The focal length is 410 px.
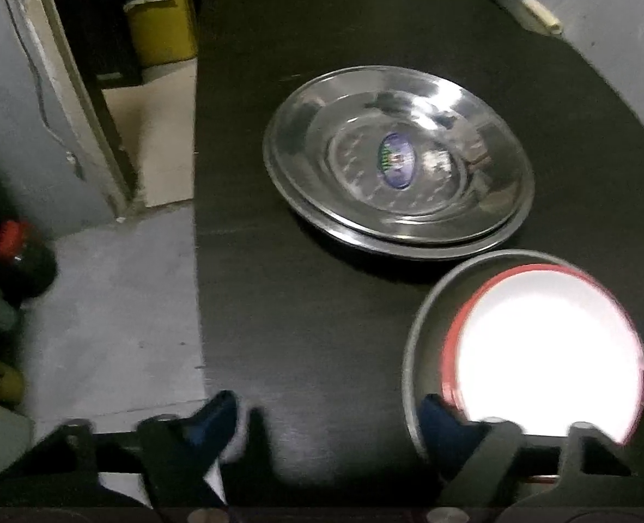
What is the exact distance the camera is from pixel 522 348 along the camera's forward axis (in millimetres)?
142

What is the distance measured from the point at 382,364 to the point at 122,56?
1.735m

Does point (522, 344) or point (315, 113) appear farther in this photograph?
point (315, 113)

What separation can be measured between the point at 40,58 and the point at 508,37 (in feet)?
2.939

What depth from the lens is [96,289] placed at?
3.440ft

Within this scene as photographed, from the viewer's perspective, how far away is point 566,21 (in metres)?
0.435

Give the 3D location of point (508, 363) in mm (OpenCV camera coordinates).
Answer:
(71, 37, 140)

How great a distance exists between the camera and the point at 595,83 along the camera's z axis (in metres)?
0.388

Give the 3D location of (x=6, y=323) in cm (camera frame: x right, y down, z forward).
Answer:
(-92.4, 15.4, 91.9)

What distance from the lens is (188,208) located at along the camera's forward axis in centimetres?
120.4

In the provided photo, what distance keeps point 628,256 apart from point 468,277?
191mm

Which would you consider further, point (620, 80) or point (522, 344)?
point (620, 80)

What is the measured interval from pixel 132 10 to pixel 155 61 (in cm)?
30.1

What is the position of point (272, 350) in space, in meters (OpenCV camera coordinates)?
(-0.025, 0.044, 0.200)

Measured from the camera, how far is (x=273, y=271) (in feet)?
0.733

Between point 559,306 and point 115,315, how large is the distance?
3.586 feet

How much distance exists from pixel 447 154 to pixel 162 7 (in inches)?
63.63

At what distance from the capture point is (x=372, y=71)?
0.888 feet

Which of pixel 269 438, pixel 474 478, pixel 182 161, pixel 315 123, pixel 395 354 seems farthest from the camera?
pixel 182 161

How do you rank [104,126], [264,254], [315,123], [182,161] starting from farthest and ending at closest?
[182,161], [104,126], [315,123], [264,254]

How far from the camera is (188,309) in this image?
1031mm

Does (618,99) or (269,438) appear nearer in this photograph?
(269,438)

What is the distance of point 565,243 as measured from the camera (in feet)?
0.811
